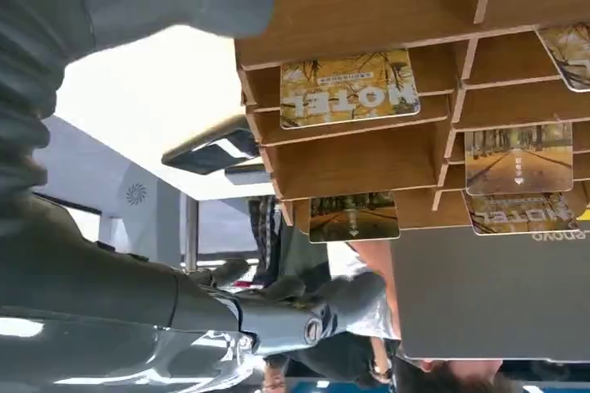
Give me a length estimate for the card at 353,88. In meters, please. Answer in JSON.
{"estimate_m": 0.055}
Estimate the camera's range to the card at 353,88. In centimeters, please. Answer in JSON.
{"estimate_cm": 14.6}
